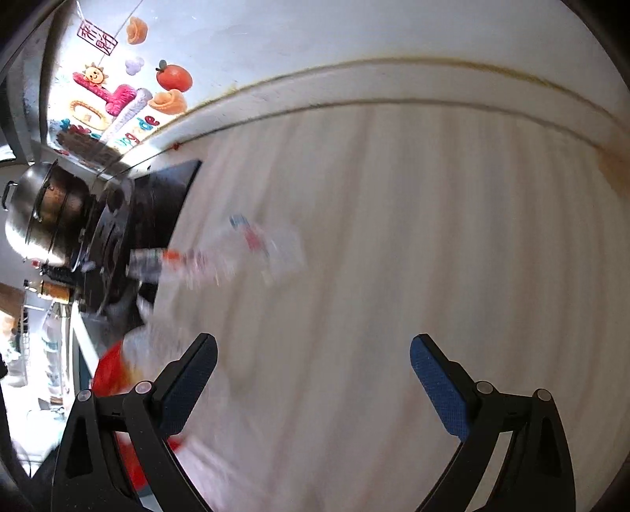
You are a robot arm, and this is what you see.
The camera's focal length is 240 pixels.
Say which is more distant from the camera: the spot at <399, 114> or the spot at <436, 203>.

spot at <399, 114>

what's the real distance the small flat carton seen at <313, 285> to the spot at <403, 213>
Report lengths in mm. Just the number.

Not in frame

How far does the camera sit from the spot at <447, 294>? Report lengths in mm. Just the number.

134

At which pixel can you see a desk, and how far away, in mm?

<394, 236>, 158 mm

